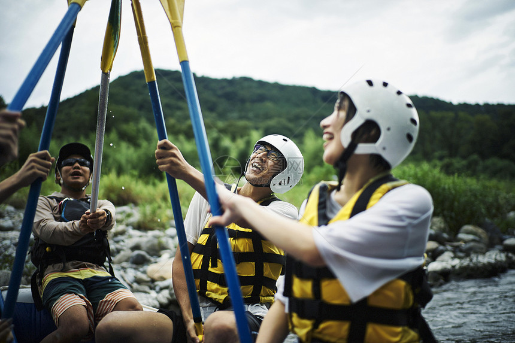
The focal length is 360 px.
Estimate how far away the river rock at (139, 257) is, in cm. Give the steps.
Endpoints: (129, 258), (151, 258)
Physical span: about 35.6 cm
Apparent span = 151 - 129 = 22 px
Depth = focal length * physical span / apparent span = 360 * 35.6 / 22 = 582.5 cm
